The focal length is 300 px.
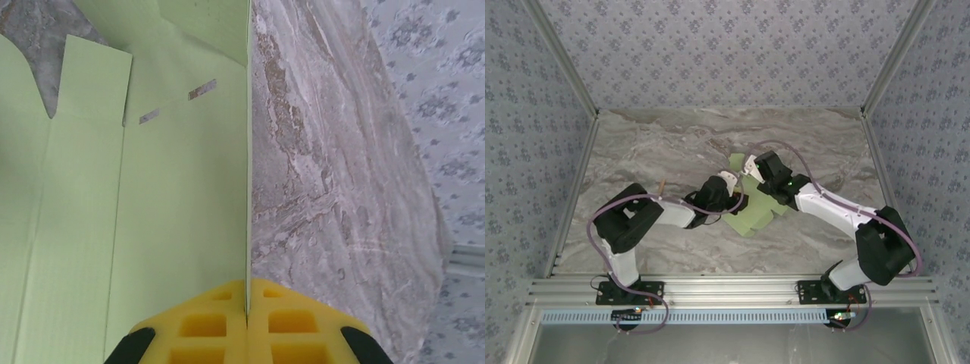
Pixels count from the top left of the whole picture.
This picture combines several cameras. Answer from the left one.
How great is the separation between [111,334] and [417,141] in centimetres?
50.6

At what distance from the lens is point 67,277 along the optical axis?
16.3cm

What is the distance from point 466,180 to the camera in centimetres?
47.9

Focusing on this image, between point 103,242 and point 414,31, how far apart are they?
1.459ft

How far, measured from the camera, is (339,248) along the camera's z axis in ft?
1.067

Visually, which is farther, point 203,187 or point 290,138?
point 290,138

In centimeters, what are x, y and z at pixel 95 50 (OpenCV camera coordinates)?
(-9.1, -8.1, 18.0)

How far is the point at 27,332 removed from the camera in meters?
0.152

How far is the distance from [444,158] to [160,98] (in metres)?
0.483

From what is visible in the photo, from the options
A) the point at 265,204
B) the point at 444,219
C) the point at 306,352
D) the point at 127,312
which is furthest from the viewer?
the point at 444,219

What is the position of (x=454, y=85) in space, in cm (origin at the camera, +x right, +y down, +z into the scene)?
(28.9, -13.3, 40.2)

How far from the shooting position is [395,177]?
0.414 m

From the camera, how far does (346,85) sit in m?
0.352

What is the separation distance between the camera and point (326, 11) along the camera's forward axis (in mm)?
335

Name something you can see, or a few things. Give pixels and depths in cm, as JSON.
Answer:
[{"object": "marble table", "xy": [333, 197], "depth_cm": 32.4}]

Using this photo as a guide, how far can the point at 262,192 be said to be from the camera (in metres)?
0.261

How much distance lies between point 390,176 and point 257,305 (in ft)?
1.276

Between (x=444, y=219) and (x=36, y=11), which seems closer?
(x=36, y=11)
